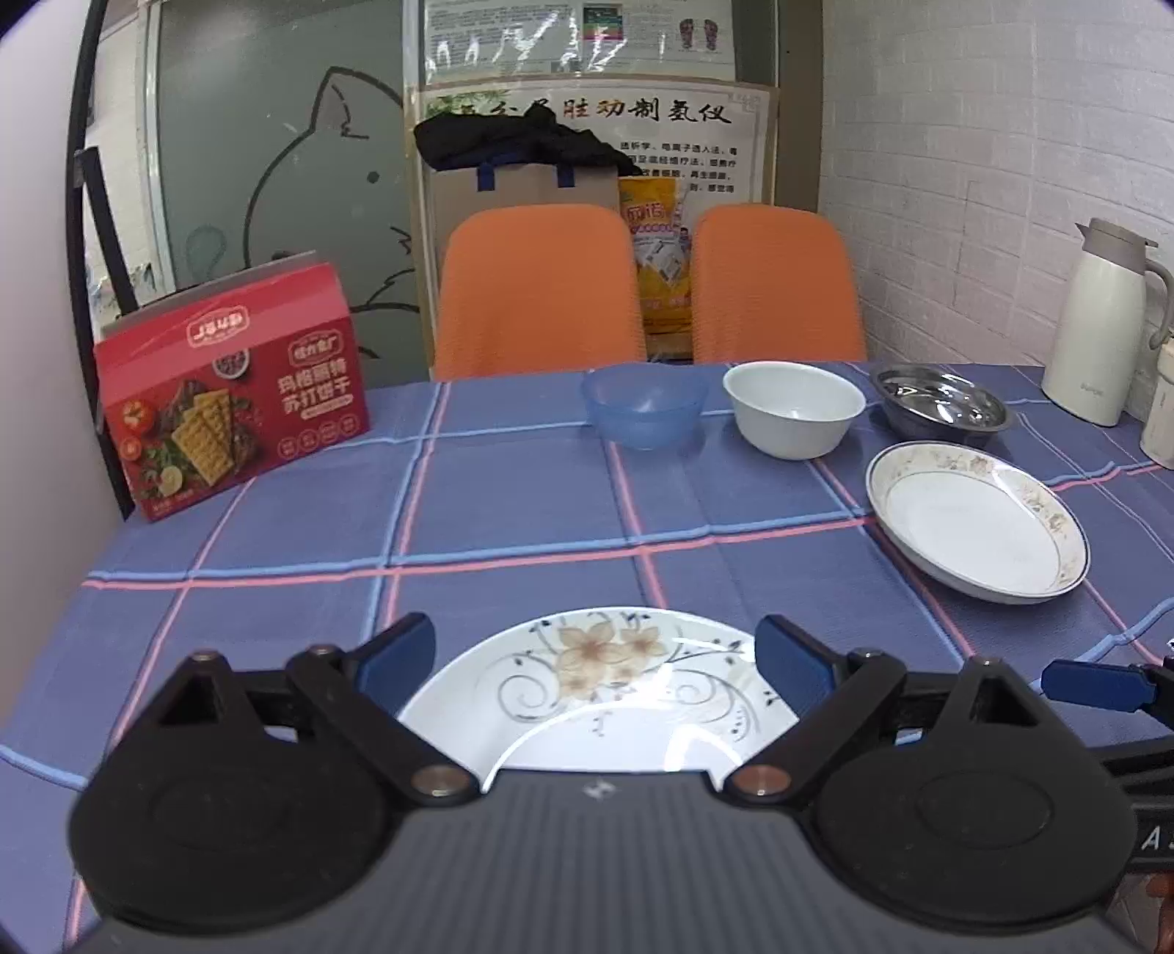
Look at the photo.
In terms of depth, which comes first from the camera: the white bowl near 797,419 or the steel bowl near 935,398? the white bowl
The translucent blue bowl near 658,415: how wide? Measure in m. 0.085 m
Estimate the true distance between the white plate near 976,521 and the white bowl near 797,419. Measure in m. 0.156 m
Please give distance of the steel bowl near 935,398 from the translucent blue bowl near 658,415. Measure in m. 0.288 m
